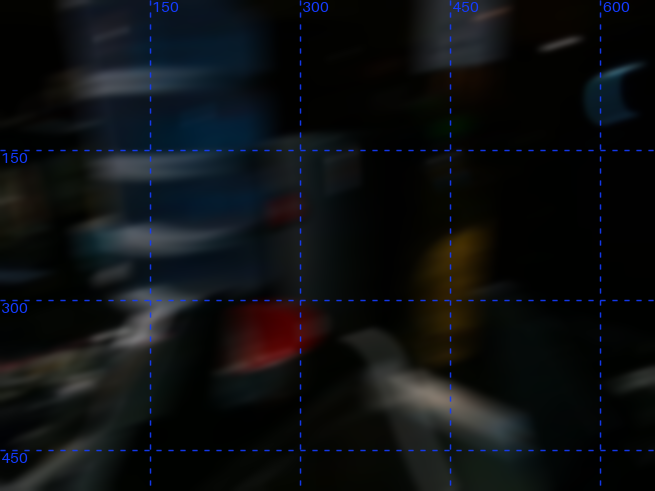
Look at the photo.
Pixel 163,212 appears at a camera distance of 61.1 cm.
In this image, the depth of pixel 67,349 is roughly 46.3 cm.
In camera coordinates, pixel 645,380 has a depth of 32.3 cm.
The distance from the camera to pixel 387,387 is 46.6 cm.
